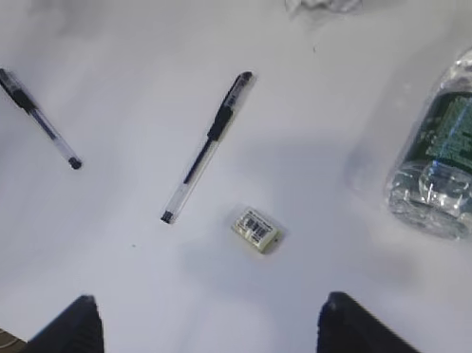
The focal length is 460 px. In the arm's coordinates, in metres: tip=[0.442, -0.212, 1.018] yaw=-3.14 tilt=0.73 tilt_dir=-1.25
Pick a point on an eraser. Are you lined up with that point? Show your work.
Eraser: pixel (256, 229)
Going straight down, the gripper lands at: (285, 322)
Error right in the picture ≈ -0.019 m
Error up in the picture ≈ 0.070 m
Picture right, in the arm's axes = (cos(yaw), sin(yaw)) = (cos(-3.14), sin(-3.14)) = (-1.000, -0.002)
Picture up, in the arm's axes = (-sin(yaw), cos(yaw)) = (0.002, -1.000)
Move = error right · picture right + error up · picture up = -0.019 · (-1.000, -0.002) + 0.070 · (0.002, -1.000) = (0.019, -0.070) m
Target = tip + move = (0.442, -0.212) + (0.019, -0.070) = (0.461, -0.282) m
Distance to move = √(0.019² + (-0.070)²) = 0.073 m
Lined up (within 0.02 m)? 0.073 ≥ 0.02, so no
